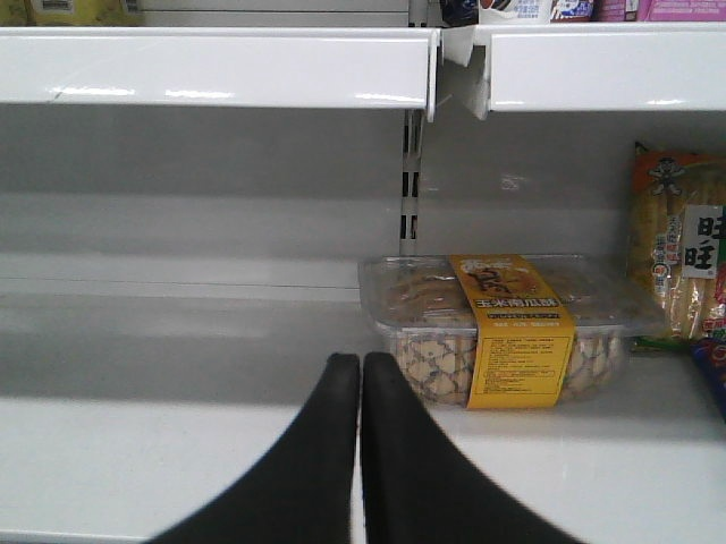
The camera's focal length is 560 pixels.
Question: If I'm looking through this camera, how far away is the surface at (597, 346) (meters)?
Answer: 0.441

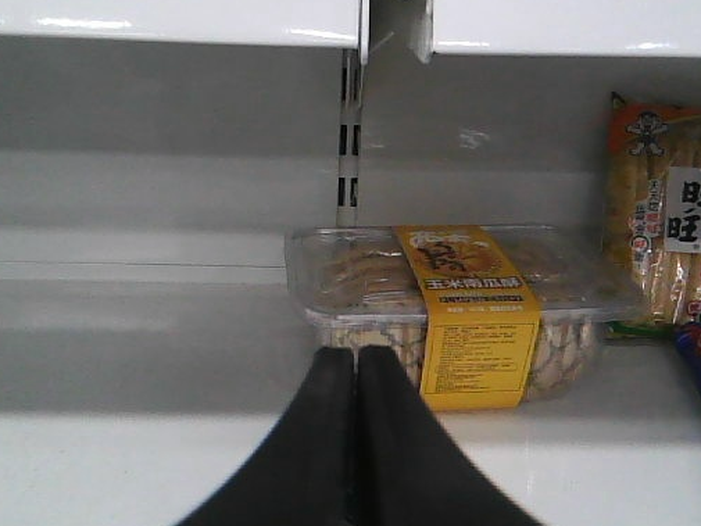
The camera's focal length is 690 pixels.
Question: If I'm looking through this camera, how far away is the surface at (132, 240) (meters)?
Answer: 0.653

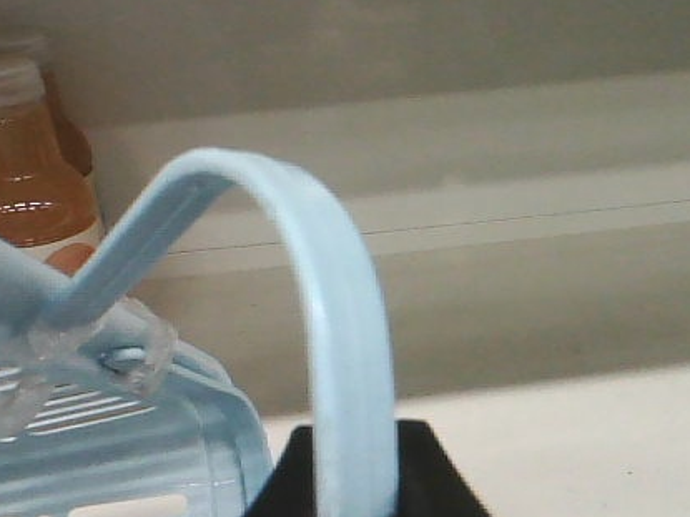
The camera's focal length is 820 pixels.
Question: If I'm looking through this camera, how far away is the surface at (619, 128) (meters)?
Answer: 0.648

